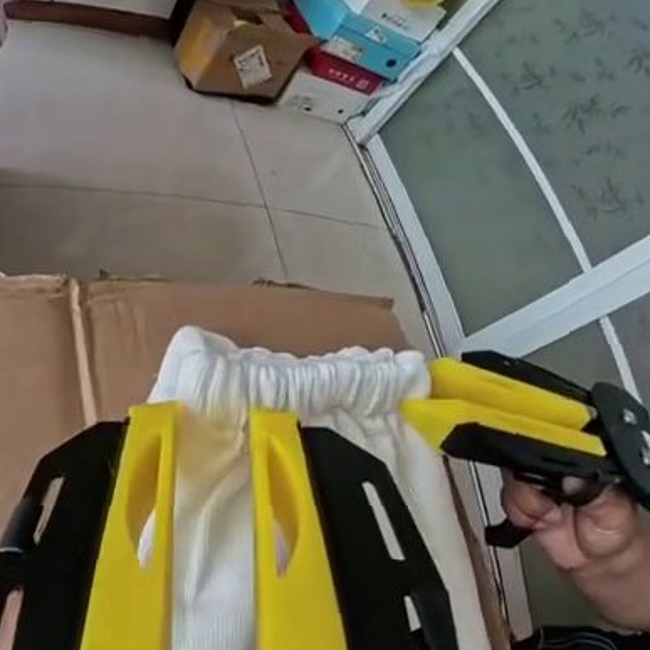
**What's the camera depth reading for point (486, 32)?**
5.4 feet

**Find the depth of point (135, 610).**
0.2 feet

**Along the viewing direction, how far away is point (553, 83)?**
4.7 feet

